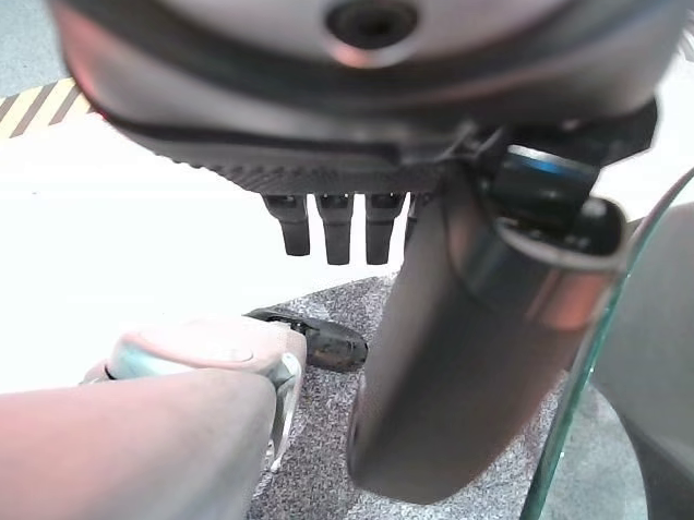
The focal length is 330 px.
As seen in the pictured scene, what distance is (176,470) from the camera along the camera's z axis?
9.9cm

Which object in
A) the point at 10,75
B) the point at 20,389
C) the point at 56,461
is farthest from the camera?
the point at 10,75

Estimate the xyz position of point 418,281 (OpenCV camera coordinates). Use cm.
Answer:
(1.5, 0.5, 6.7)

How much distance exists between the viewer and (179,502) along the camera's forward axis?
0.09 m

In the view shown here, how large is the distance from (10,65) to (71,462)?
0.79 m

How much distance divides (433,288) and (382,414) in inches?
1.54

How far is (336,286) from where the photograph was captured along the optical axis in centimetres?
52.0

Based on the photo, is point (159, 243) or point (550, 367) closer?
point (550, 367)

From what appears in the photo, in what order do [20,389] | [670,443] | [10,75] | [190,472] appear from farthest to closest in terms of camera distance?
[10,75] > [20,389] > [670,443] > [190,472]

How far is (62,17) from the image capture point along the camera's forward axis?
0.169 ft

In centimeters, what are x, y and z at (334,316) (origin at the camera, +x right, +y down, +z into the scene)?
(-2.0, 8.9, 50.8)

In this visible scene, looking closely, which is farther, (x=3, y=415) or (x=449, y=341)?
(x=3, y=415)

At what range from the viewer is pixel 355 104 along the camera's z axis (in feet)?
0.16

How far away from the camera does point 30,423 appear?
0.284 feet

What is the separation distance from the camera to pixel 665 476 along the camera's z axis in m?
0.17

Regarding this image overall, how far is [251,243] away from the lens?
1.727ft

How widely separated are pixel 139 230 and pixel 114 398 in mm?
488

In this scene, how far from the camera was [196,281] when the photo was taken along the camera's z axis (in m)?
0.51

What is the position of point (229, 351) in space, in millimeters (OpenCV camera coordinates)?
(-72, 57, 206)

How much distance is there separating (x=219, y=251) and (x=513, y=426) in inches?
20.20

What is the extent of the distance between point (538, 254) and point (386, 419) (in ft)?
0.18

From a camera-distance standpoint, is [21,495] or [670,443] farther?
[670,443]
